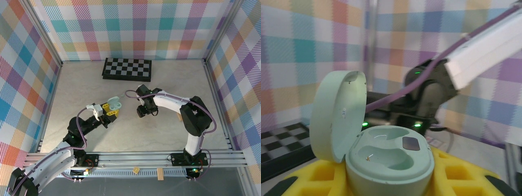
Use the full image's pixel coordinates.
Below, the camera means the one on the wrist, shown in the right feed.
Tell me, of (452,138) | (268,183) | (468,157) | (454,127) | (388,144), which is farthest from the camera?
(454,127)

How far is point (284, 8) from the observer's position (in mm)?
538

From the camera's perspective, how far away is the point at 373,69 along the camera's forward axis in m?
0.96

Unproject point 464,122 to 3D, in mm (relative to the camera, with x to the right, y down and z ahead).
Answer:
(351, 115, 745)

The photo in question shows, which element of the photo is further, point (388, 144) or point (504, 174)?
point (504, 174)

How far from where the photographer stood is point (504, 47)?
0.24 metres

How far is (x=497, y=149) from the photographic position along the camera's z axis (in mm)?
610

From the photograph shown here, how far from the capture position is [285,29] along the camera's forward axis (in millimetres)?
554

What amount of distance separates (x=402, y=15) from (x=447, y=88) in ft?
2.31

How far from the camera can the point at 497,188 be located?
53 mm

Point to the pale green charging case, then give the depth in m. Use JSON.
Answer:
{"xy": [389, 159], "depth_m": 0.068}

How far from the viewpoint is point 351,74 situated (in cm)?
7.4

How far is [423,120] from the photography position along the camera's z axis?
0.25 metres

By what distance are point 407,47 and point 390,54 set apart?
4.10 inches

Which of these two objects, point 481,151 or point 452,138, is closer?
point 481,151

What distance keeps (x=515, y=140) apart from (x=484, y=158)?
0.22 meters

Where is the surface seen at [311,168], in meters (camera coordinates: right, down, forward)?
(-0.032, 0.029, 0.065)

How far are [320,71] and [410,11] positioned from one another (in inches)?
20.41
